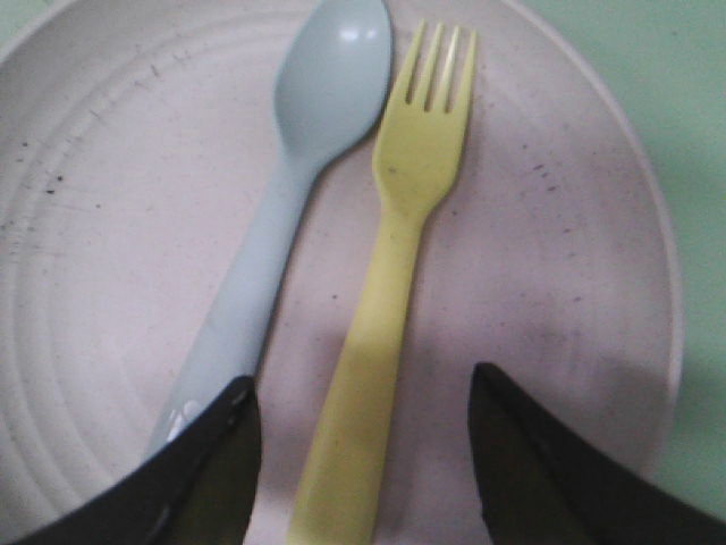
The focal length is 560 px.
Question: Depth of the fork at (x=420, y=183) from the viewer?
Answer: 163 millimetres

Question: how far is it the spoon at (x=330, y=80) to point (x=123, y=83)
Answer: 61 millimetres

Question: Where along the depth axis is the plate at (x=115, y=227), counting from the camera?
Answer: 168 millimetres

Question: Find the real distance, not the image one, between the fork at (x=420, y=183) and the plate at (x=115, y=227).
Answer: 92 millimetres

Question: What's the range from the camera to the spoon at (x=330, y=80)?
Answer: 166 millimetres

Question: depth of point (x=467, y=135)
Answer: 175 millimetres

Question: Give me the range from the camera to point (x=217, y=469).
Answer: 83 millimetres

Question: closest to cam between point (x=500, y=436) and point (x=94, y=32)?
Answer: Point (x=500, y=436)

